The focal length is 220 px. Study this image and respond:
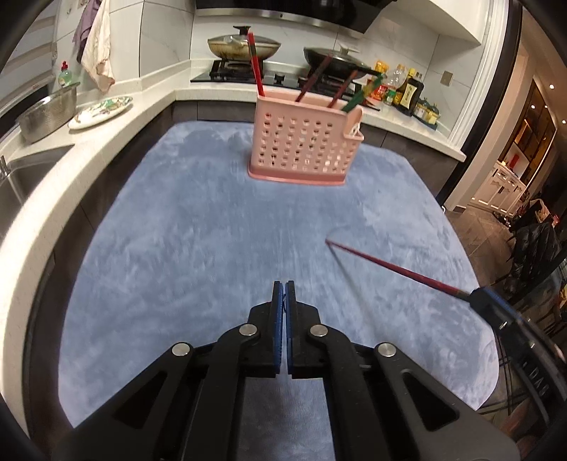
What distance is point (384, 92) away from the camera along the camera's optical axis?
0.94 metres

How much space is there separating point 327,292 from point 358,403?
218 millimetres

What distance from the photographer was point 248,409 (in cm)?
15.6

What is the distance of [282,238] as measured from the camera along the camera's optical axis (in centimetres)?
29.9

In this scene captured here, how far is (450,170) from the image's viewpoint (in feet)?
2.85

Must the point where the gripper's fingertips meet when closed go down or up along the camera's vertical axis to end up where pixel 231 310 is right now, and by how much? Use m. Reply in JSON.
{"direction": "down", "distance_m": 0.052}

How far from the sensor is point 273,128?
0.30 metres

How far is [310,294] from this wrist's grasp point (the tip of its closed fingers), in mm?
132

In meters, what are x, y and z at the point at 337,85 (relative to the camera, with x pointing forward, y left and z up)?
(0.821, -0.248, 0.666)

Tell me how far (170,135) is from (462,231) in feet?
8.61

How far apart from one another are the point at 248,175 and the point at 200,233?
14.9 cm

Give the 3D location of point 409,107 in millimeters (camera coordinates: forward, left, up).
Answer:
(887, -672, 651)

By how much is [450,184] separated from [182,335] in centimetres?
135.1

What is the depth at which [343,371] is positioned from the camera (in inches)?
2.24

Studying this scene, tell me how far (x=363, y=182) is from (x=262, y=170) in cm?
21.6

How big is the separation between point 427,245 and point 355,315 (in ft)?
0.74

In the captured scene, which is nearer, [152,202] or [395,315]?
[395,315]

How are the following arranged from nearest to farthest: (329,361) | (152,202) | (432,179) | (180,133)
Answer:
1. (329,361)
2. (152,202)
3. (180,133)
4. (432,179)

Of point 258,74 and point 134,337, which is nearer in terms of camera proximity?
point 134,337

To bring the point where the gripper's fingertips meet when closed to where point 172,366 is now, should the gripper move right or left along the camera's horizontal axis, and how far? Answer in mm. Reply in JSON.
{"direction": "left", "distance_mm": 37}

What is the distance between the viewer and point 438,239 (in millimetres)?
368

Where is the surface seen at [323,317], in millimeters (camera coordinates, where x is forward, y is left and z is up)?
(235, -45, -100)

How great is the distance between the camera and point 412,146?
778mm

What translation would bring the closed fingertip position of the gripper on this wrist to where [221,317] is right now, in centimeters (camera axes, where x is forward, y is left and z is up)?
(8.4, 6.7, -5.9)

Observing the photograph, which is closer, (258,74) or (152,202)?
(258,74)

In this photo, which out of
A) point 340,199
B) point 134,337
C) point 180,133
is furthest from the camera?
point 180,133

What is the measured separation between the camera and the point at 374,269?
292 mm
